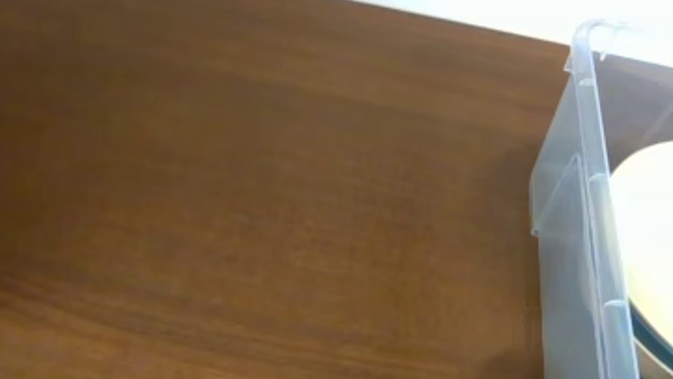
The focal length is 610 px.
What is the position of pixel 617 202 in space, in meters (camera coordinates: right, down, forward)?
(0.194, 0.010, 0.419)

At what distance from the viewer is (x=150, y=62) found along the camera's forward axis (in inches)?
22.01

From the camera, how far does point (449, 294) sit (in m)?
0.433

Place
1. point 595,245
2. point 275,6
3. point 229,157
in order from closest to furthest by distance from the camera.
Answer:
point 595,245 → point 229,157 → point 275,6

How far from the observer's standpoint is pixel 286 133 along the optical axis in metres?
0.518

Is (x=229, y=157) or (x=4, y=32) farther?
(x=4, y=32)

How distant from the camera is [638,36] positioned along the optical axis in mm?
421

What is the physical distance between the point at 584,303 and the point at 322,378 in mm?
165

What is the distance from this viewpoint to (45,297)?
0.396 meters

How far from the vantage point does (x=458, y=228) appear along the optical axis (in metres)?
0.474

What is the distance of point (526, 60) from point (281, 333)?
388mm

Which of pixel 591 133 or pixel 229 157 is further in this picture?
pixel 229 157

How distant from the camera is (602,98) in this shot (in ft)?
1.509

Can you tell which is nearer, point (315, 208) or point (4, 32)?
point (315, 208)

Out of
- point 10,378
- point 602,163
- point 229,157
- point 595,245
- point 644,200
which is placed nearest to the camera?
point 595,245

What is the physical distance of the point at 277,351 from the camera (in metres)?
0.390

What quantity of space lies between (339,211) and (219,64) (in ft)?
0.645

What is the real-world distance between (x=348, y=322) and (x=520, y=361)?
0.120 m

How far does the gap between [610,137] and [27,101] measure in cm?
47.6

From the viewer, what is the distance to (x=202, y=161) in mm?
489

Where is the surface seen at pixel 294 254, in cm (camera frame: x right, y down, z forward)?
(-3.1, 4.8, 44.1)

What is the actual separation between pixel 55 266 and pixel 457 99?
369 mm

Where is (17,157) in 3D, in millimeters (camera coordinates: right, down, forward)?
(-247, -24, 471)
